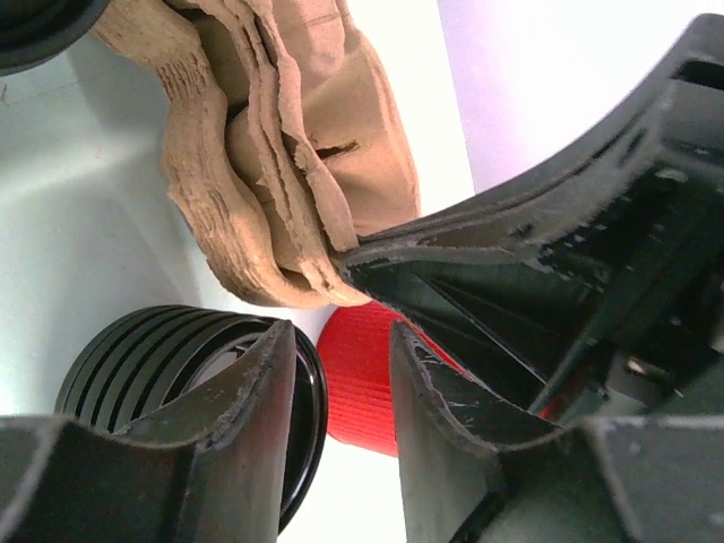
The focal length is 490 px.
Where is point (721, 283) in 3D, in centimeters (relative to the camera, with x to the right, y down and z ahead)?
(6.0, 0.2, 8.3)

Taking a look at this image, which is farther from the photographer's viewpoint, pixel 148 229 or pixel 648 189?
pixel 148 229

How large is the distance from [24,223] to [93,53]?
76 mm

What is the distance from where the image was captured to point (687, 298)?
91 mm

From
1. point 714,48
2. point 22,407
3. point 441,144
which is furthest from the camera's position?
point 441,144

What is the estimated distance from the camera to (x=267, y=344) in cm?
12.0

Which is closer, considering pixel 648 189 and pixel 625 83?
pixel 648 189

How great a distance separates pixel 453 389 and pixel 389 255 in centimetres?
7.0

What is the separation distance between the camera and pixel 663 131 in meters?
0.077

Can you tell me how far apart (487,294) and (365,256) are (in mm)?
42

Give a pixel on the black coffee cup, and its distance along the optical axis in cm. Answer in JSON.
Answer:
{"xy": [135, 356], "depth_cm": 16.4}

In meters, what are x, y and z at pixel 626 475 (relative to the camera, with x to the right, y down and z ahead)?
(0.017, 0.013, 0.032)

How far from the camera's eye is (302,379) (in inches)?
7.95

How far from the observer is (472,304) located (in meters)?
0.145

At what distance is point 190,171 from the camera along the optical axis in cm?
17.5

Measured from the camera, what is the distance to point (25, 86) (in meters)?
0.177

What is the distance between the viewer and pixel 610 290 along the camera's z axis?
9.8cm

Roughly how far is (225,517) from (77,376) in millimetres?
138
